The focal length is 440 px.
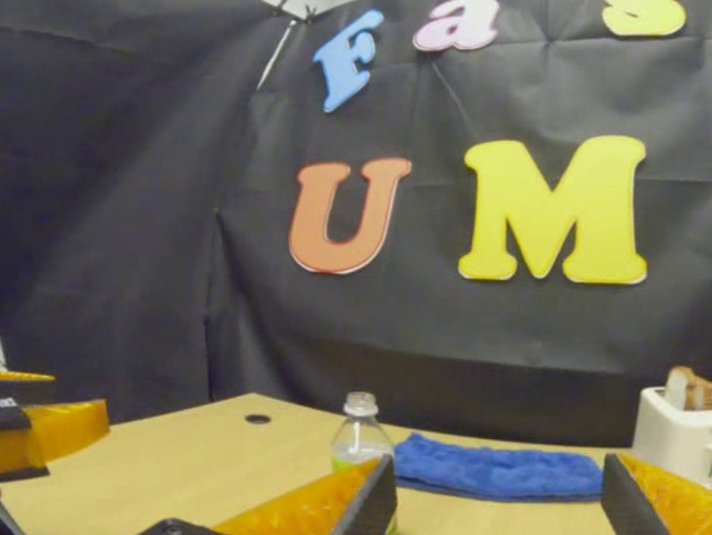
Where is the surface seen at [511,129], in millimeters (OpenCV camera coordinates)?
(309, -335, 814)

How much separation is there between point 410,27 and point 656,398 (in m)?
1.245

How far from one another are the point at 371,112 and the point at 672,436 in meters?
1.047

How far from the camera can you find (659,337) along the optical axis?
563 millimetres

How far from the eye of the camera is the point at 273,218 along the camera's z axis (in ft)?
3.805

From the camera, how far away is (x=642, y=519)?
7.5 centimetres

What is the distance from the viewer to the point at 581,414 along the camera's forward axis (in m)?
0.636

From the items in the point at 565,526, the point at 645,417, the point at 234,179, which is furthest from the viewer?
the point at 234,179

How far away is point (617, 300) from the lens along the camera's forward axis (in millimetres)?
621

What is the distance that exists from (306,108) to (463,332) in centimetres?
90.1

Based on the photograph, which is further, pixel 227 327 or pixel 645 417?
pixel 227 327

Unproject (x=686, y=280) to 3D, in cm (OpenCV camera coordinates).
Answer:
(53.2, 2.5, 54.4)

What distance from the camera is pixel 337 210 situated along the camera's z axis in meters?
1.038

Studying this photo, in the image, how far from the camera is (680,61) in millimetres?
604

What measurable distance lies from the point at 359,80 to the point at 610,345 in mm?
1026

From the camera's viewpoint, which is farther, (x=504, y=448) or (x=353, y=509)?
(x=504, y=448)

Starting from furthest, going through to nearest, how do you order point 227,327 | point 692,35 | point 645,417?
point 227,327 > point 692,35 > point 645,417

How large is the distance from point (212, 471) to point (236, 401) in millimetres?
410

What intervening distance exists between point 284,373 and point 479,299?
1.855ft

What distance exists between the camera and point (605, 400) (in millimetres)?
611

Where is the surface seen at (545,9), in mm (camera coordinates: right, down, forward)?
(416, -767, 837)

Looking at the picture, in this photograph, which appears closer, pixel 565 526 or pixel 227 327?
pixel 565 526

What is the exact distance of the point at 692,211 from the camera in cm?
55.3
